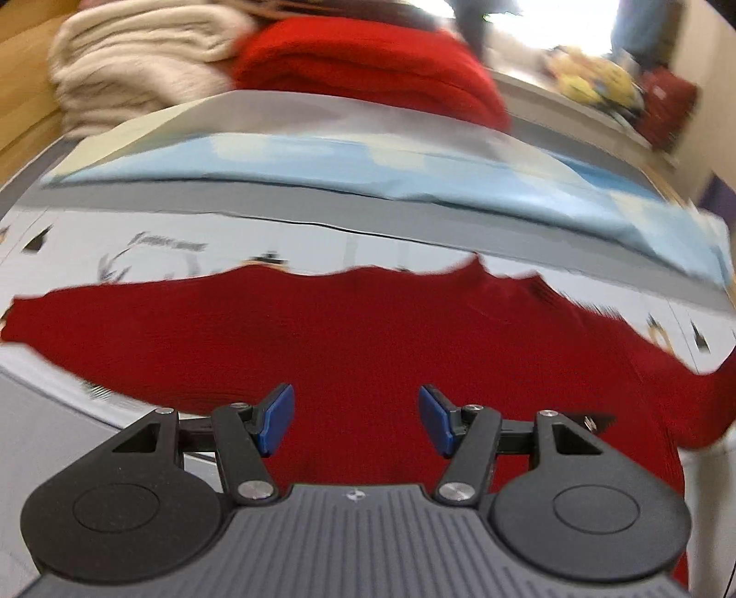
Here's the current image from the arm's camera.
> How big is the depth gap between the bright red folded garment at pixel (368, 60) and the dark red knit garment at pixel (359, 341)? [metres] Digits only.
0.160
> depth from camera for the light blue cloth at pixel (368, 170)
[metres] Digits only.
0.535
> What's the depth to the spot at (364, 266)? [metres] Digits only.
0.401
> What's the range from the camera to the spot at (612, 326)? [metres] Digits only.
0.391
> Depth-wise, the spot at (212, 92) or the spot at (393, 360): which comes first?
spot at (393, 360)
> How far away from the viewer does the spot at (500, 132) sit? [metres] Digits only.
0.595
